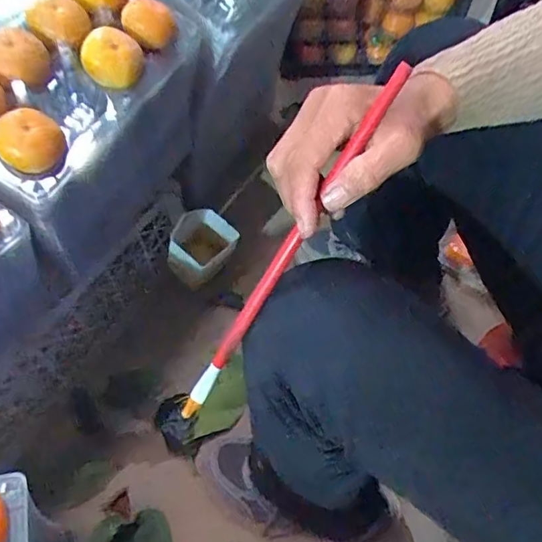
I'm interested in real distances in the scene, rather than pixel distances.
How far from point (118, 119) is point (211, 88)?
0.24 metres

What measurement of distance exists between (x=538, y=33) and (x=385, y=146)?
0.596 ft

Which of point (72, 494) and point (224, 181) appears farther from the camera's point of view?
point (224, 181)

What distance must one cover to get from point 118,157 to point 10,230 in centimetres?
22.2

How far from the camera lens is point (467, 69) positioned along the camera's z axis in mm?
354

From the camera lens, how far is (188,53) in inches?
23.07

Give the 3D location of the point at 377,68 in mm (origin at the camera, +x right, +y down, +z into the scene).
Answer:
(238, -454, 1195)

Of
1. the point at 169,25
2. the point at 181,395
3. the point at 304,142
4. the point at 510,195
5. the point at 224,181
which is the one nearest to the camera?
the point at 304,142

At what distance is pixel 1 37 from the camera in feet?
1.47

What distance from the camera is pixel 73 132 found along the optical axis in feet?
1.61

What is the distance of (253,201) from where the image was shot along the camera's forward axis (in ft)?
3.04

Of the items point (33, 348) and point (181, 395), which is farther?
point (181, 395)

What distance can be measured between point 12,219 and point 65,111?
120 mm

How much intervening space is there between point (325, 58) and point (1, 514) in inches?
39.40

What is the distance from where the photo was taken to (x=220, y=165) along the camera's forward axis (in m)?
1.01

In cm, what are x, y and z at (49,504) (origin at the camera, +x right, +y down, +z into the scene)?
(-27.1, 28.6, 65.3)

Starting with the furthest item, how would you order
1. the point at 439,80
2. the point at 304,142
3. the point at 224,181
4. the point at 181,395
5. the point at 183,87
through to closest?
the point at 224,181, the point at 181,395, the point at 183,87, the point at 439,80, the point at 304,142

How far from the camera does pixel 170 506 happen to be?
680 mm

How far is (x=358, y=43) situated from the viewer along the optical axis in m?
1.13

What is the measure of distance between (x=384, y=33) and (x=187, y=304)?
74.7cm

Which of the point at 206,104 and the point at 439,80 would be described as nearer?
the point at 439,80

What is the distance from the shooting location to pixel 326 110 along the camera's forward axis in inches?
12.19

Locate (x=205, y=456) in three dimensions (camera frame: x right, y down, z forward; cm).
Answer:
(-8.8, 24.6, 70.8)
